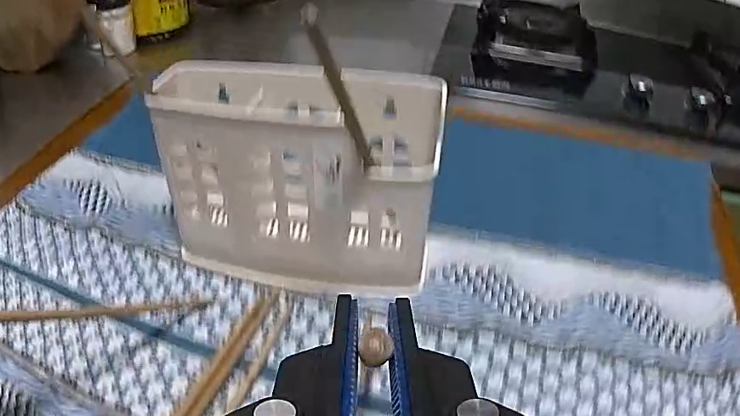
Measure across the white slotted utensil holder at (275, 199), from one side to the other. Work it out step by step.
Physical size ≈ 16.0 cm
Opposite edges: (281, 285), (298, 65)
Apparent size = √((298 − 281)² + (285 − 65)²) = 221 px
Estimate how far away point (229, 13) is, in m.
0.967
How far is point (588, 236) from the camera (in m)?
0.424
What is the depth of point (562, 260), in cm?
40.3
